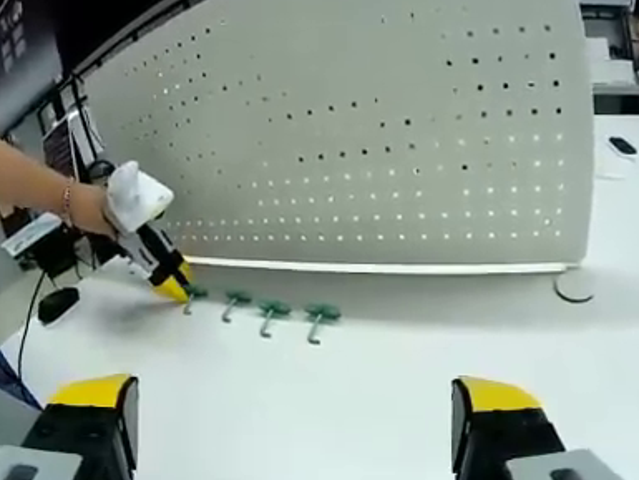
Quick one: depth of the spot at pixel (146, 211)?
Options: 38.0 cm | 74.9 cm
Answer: 38.0 cm
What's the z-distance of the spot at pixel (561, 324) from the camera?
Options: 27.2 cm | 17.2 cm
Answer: 27.2 cm
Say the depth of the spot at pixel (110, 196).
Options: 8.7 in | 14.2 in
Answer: 14.2 in
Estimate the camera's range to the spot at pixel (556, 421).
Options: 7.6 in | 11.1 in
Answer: 7.6 in
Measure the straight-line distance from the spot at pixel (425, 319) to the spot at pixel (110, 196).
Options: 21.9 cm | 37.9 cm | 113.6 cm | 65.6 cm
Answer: 37.9 cm
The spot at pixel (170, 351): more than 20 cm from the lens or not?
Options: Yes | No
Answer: Yes
